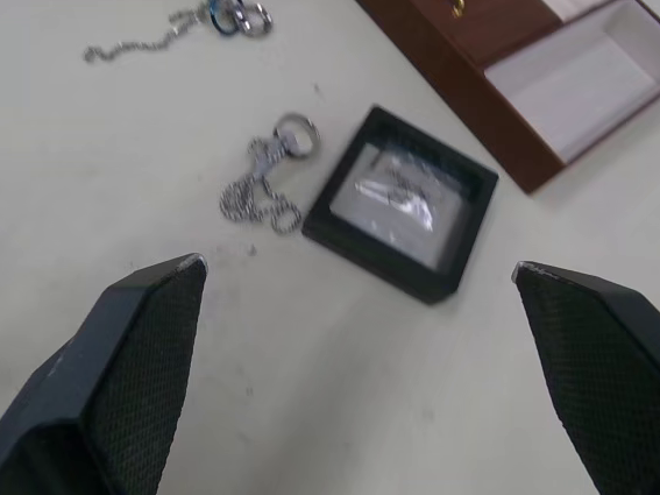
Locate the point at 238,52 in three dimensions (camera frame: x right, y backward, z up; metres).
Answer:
(-0.044, -0.214, 0.093)

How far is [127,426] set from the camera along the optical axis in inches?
2.55

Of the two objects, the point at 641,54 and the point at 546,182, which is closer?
the point at 546,182

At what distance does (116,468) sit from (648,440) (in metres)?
0.074

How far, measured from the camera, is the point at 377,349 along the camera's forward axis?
0.181 m

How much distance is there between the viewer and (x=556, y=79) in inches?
10.25

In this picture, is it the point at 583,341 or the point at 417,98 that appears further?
the point at 417,98

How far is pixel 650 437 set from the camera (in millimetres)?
64

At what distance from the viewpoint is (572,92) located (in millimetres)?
260

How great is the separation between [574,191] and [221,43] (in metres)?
0.195

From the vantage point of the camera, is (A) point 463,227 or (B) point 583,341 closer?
(B) point 583,341

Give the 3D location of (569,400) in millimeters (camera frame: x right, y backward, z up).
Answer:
(44, -84, -28)

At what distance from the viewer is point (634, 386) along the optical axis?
67 millimetres

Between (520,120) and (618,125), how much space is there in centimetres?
6.1

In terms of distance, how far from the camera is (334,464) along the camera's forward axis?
158 millimetres

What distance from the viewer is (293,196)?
198mm

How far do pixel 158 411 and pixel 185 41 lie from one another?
185 mm

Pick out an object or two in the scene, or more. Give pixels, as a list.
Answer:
- ring-topped chain (238, 199)
